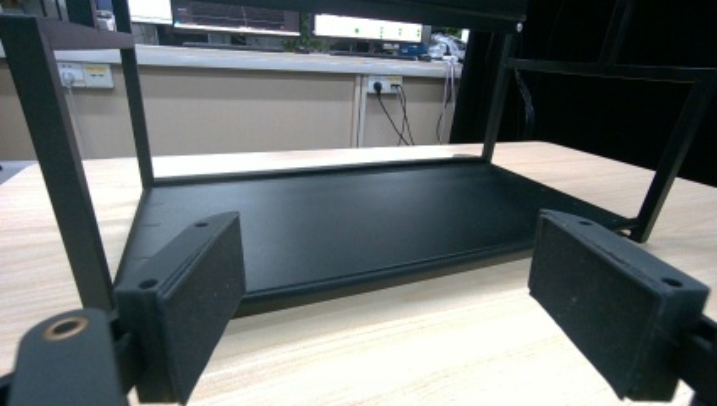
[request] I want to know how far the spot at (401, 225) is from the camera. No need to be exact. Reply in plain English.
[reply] About 25 centimeters.
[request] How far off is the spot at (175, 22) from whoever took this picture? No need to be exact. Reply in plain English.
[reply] 152 centimeters, roughly.
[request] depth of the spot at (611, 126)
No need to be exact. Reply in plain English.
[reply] About 111 centimeters from the camera.
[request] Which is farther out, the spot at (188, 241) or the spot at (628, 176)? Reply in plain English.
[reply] The spot at (628, 176), it's more distant.
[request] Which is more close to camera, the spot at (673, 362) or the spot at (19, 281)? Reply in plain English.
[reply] The spot at (673, 362) sits closer.
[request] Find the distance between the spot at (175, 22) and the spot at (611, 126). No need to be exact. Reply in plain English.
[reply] About 168 centimeters.
